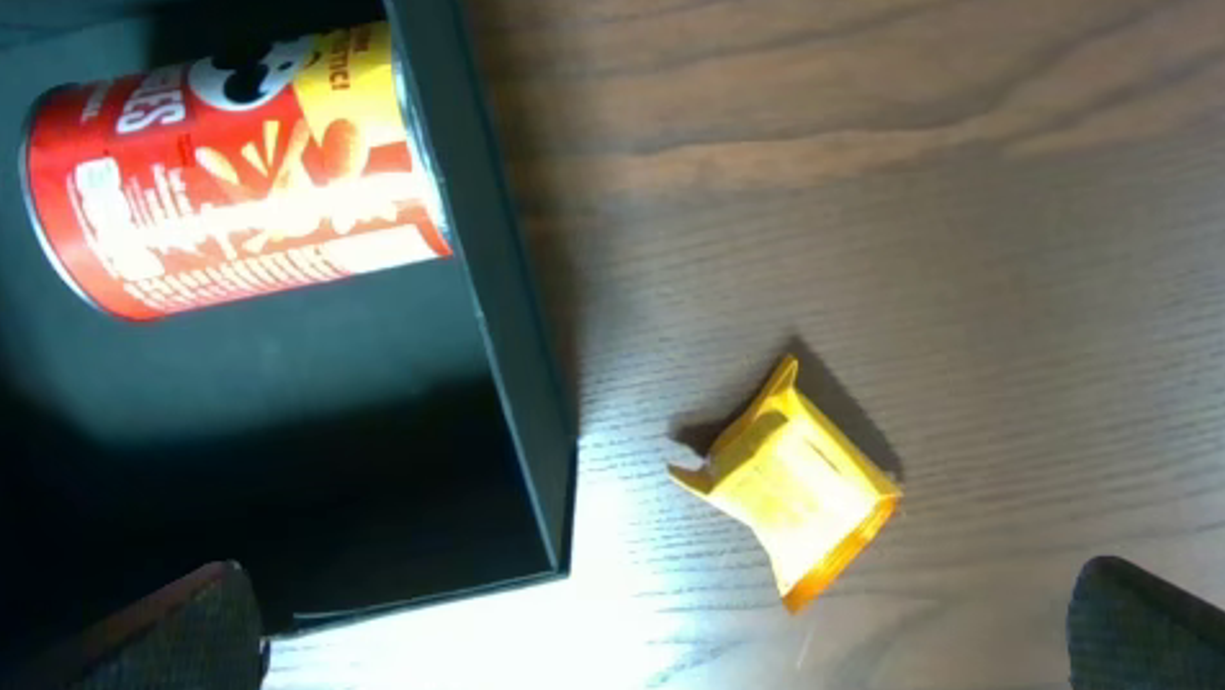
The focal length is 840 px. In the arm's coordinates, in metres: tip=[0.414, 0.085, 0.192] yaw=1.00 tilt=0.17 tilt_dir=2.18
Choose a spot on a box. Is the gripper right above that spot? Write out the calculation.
Box: at (312, 433)
Where the gripper would land: (618, 259)
Gap right in the picture ≈ -0.111 m
Gap up in the picture ≈ -0.064 m
Picture right, in the arm's axes = (cos(yaw), sin(yaw)) = (cos(1.00), sin(1.00)) = (0.540, 0.841)
Picture up, in the arm's axes = (-sin(yaw), cos(yaw)) = (-0.841, 0.540)
Move = gap right × picture right + gap up × picture up = -0.111 × (0.540, 0.841) + (-0.064) × (-0.841, 0.540) = (-0.006, -0.128) m
Goal = tip + move = (0.414, 0.085) + (-0.006, -0.128) = (0.408, -0.043) m
Distance to move = √((-0.006)² + (-0.128)²) = 0.128 m
Lined up (within 0.02 m)? 0.128 ≥ 0.02, so no
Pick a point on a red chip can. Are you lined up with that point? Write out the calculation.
Red chip can: at (232, 184)
Where the gripper would land: (618, 259)
Gap right in the picture ≈ -0.097 m
Gap up in the picture ≈ 0.035 m
Picture right, in the arm's axes = (cos(yaw), sin(yaw)) = (cos(1.00), sin(1.00)) = (0.540, 0.841)
Picture up, in the arm's axes = (-sin(yaw), cos(yaw)) = (-0.841, 0.540)
Move = gap right × picture right + gap up × picture up = -0.097 × (0.540, 0.841) + 0.035 × (-0.841, 0.540) = (-0.082, -0.063) m
Goal = tip + move = (0.414, 0.085) + (-0.082, -0.063) = (0.332, 0.022) m
Distance to move = √((-0.082)² + (-0.063)²) = 0.103 m
Lined up (within 0.02 m)? 0.103 ≥ 0.02, so no
